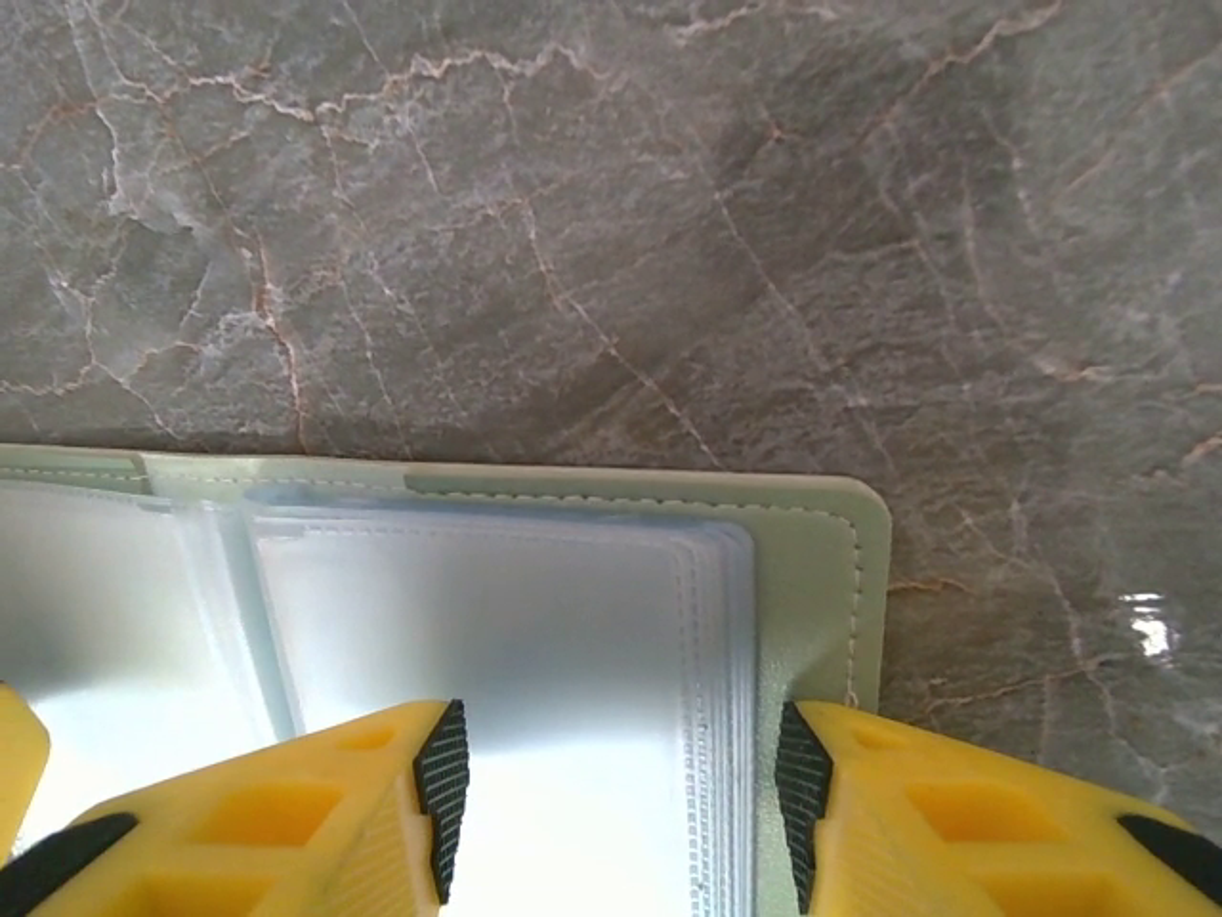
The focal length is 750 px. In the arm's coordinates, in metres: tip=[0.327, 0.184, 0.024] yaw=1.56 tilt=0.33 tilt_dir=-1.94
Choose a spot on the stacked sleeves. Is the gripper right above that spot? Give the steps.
Stacked sleeves: at (499, 633)
Where the gripper would land: (630, 713)
Offset right in the image ≈ -0.017 m
Offset up in the image ≈ 0.010 m
Image right, in the arm's axes = (cos(yaw), sin(yaw)) = (cos(1.56), sin(1.56)) = (0.011, 1.000)
Image up, in the arm's axes = (-sin(yaw), cos(yaw)) = (-1.000, 0.011)
Move = offset right × image right + offset up × image up = -0.017 × (0.011, 1.000) + 0.010 × (-1.000, 0.011) = (-0.010, -0.017) m
New position = tip + move = (0.327, 0.184) + (-0.010, -0.017) = (0.317, 0.167) m
Length of the move = √((-0.010)² + (-0.017)²) = 0.01972 m
Lined up (within 0.02 m)? 0.01972 < 0.02, so yes
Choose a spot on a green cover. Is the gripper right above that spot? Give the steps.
Green cover: at (821, 575)
Where the gripper would land: (630, 713)
Offset right in the image ≈ 0.023 m
Offset up in the image ≈ 0.022 m
Image right, in the arm's axes = (cos(yaw), sin(yaw)) = (cos(1.56), sin(1.56)) = (0.011, 1.000)
Image up, in the arm's axes = (-sin(yaw), cos(yaw)) = (-1.000, 0.011)
Move = offset right × image right + offset up × image up = 0.023 × (0.011, 1.000) + 0.022 × (-1.000, 0.011) = (-0.022, 0.023) m
New position = tip + move = (0.327, 0.184) + (-0.022, 0.023) = (0.305, 0.207) m
Length of the move = √((-0.022)² + 0.023²) = 0.032 m
Lined up (within 0.02 m)? 0.032 ≥ 0.02, so no
